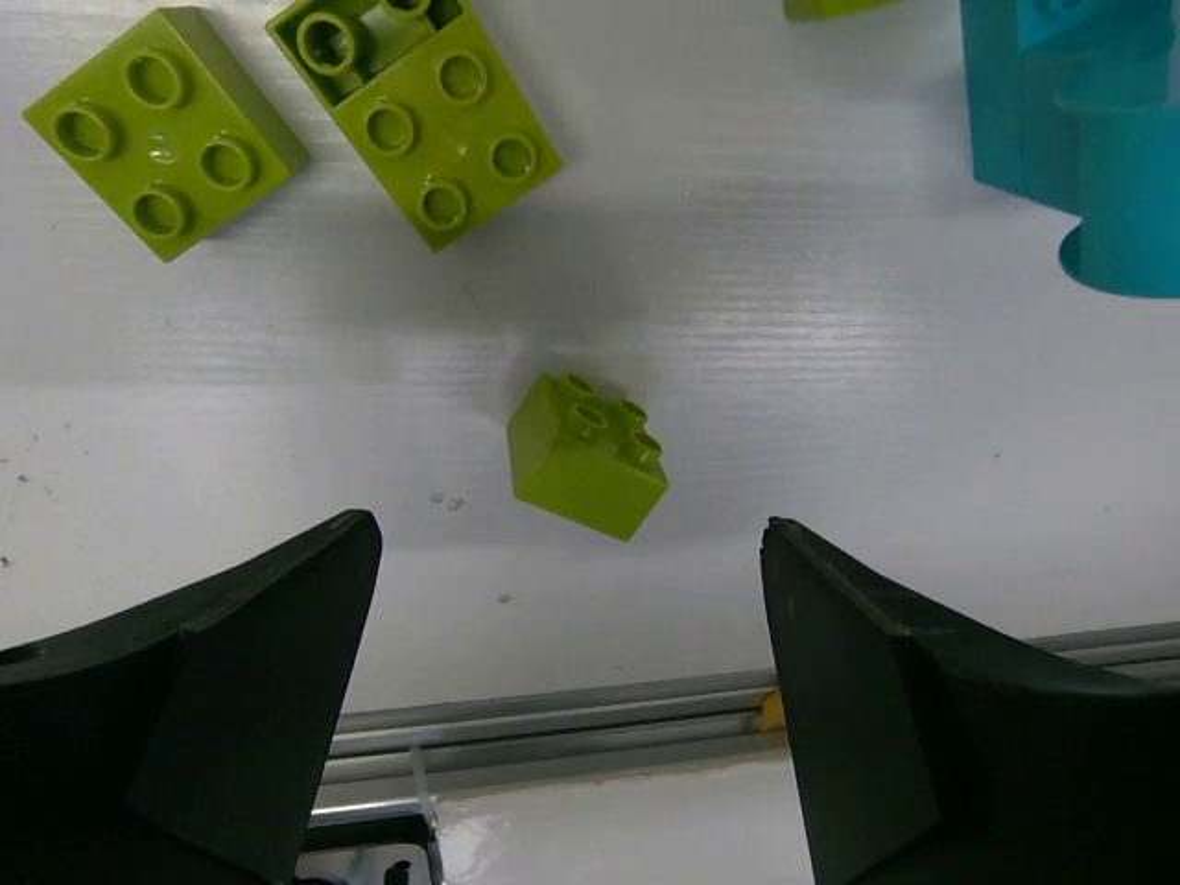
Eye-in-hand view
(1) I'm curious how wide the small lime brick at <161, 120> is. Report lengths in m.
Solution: 0.035
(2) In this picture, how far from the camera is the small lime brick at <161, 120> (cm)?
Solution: 12.4
